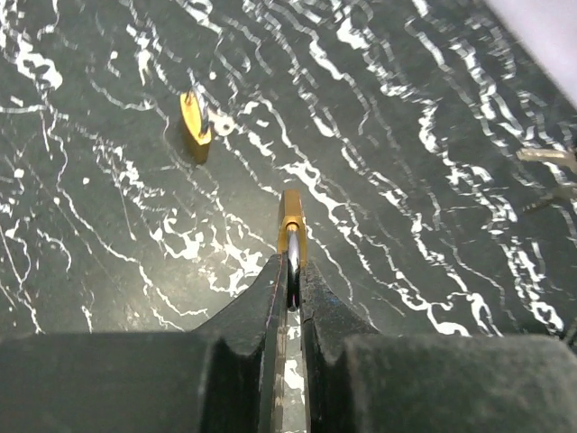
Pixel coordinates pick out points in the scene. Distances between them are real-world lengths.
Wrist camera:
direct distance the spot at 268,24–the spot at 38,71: 23 centimeters.
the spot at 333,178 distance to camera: 39 centimeters.
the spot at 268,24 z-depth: 42 centimeters.
